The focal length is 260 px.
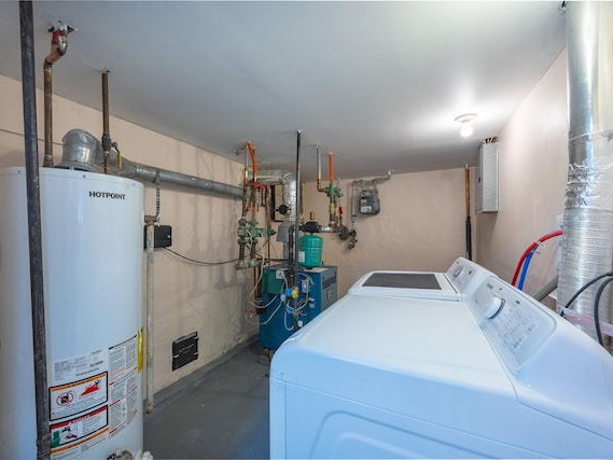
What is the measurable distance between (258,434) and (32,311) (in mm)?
1466

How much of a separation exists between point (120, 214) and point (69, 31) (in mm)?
731

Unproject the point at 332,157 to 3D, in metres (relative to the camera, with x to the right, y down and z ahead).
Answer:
(0.26, -0.76, 2.72)

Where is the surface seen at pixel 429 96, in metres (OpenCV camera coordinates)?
(0.71, -0.78, 1.52)

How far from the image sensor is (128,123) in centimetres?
176

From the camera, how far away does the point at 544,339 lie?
0.61m

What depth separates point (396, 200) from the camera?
11.7ft

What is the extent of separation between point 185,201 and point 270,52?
4.97 feet

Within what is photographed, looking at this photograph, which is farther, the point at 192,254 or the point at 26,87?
the point at 192,254

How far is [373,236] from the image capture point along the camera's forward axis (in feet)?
12.2

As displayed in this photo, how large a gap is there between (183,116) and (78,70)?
0.58m

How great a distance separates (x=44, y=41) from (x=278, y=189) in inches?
106

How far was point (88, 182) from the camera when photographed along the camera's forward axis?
0.88m

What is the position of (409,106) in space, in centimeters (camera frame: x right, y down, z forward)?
(64, -78, 164)

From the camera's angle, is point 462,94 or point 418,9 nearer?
point 418,9

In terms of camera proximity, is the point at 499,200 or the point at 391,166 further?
the point at 391,166

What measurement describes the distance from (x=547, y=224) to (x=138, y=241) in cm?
192

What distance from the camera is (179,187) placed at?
213 cm

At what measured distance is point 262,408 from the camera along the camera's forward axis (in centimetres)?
187

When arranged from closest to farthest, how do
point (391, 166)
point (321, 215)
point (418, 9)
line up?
1. point (418, 9)
2. point (391, 166)
3. point (321, 215)

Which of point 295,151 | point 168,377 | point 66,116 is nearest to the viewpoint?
point 66,116

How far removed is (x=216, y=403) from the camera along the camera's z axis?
1.92 meters

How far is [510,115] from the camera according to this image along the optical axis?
1.80 m
